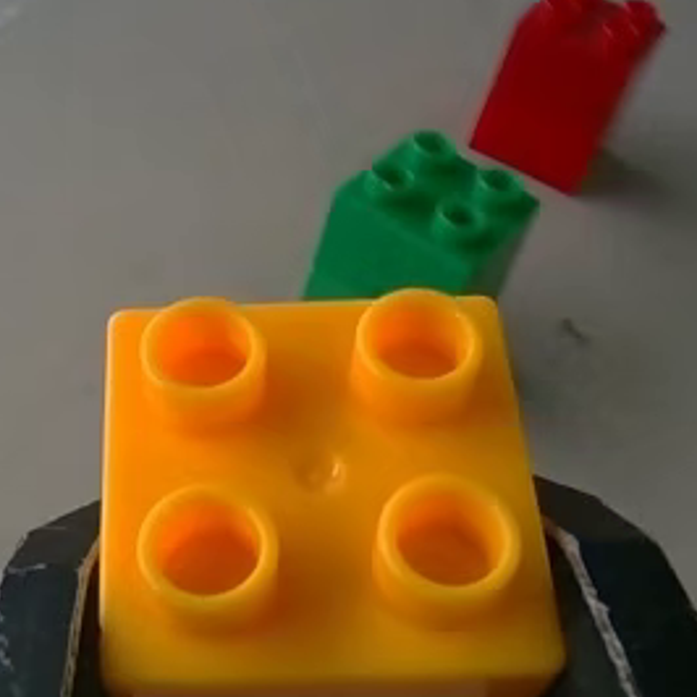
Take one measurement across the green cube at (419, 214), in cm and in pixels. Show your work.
True span: about 3.8 cm
Edge pixels: (325, 216), (534, 213)
Span in pixels = sqrt((534 - 325)^2 + (216 - 213)^2) = 209 px
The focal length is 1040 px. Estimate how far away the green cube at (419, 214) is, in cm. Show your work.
Distance from the camera = focal length * true span / span in pixels = 1040 * 3.8 / 209 = 18.9 cm
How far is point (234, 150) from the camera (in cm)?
23.5
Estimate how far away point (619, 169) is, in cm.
24.9
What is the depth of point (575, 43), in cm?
23.2
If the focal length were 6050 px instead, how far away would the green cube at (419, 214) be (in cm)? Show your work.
Distance from the camera = focal length * true span / span in pixels = 6050 * 3.8 / 209 = 110.0 cm
